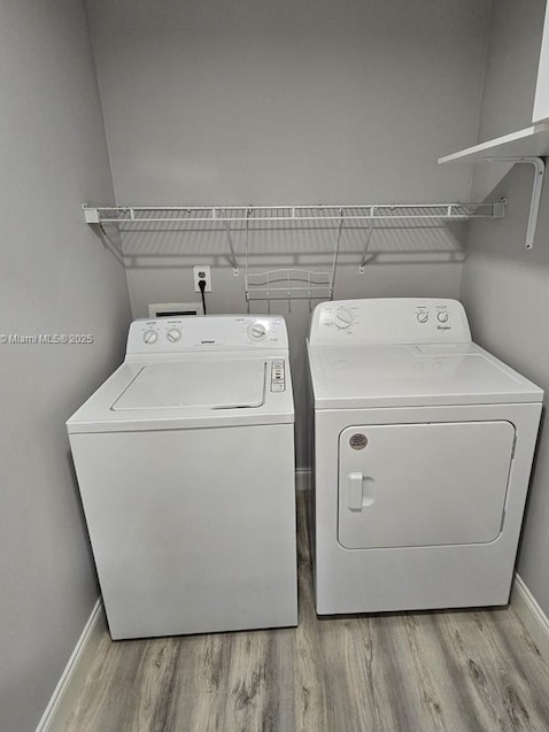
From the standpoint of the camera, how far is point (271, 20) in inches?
65.9

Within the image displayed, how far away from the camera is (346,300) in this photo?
1927 millimetres

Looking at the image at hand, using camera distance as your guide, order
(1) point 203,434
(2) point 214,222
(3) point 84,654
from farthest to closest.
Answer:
(2) point 214,222 → (3) point 84,654 → (1) point 203,434

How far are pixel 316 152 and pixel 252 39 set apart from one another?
500 millimetres

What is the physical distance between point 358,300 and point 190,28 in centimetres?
130

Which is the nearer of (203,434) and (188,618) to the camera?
(203,434)

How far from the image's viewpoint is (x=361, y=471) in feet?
4.71

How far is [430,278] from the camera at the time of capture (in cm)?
206

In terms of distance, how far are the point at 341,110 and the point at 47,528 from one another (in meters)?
1.91

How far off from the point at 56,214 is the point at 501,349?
5.64 feet

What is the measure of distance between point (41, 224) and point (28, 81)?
417mm

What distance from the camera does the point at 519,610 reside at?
1642mm

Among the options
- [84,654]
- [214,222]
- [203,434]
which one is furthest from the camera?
[214,222]

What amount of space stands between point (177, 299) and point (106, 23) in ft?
3.71

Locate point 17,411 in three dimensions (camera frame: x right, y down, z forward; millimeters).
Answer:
(-693, 120, 1255)

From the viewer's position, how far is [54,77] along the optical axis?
4.75ft

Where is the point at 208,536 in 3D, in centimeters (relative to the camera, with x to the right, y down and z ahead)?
(-21, 56, 150)

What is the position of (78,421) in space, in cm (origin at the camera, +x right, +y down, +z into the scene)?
(-58, 16, 136)

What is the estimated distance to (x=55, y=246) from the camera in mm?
1454

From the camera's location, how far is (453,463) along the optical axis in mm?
1418

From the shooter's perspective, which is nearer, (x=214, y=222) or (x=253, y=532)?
(x=253, y=532)

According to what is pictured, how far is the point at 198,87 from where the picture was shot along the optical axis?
5.84 ft
